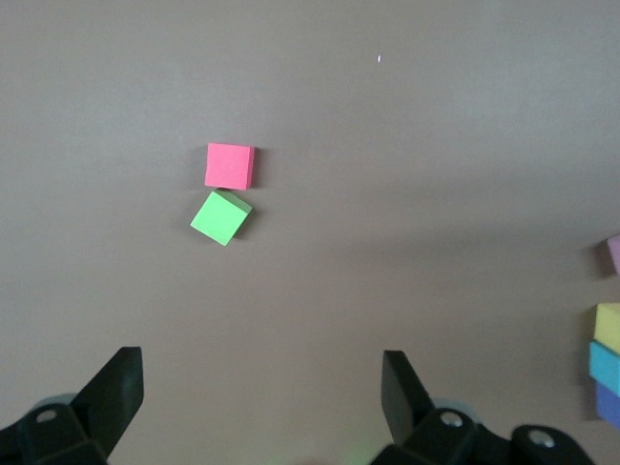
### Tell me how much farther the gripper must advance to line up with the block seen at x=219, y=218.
42.3cm.

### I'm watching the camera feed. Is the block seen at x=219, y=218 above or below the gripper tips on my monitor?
The block seen at x=219, y=218 appears above the gripper tips in the image.

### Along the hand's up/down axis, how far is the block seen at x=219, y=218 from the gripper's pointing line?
Jog 2.3cm up.

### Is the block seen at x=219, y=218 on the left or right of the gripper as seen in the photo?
Easy: left.

